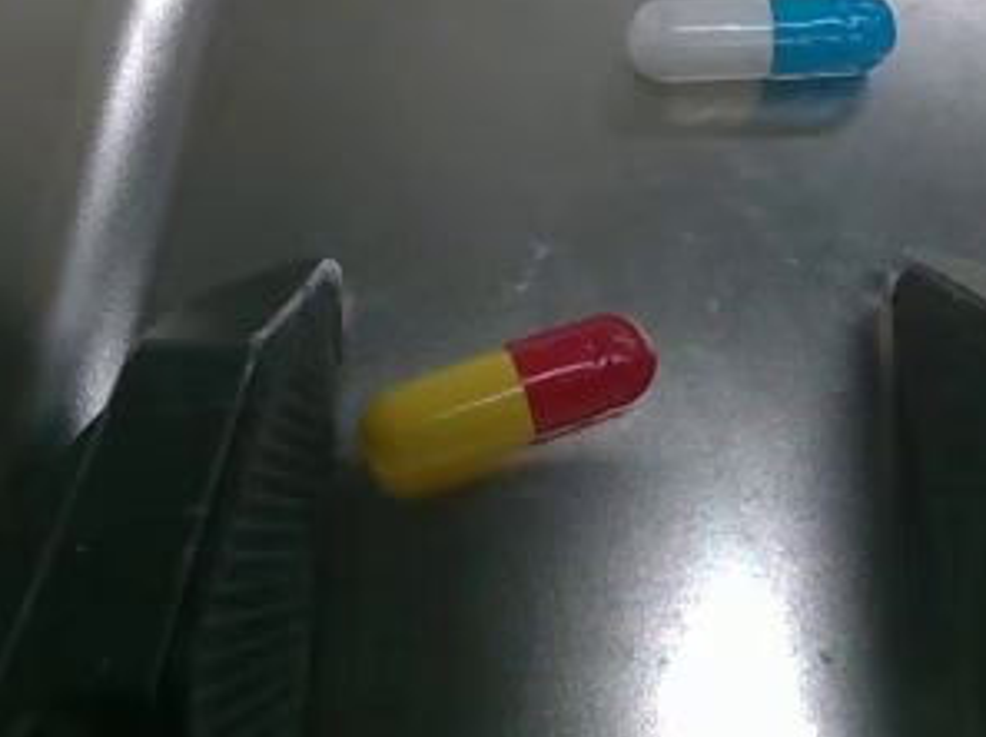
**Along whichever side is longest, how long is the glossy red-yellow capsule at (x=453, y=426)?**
~0.022 metres

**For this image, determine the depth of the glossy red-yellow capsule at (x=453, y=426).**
~0.094 metres

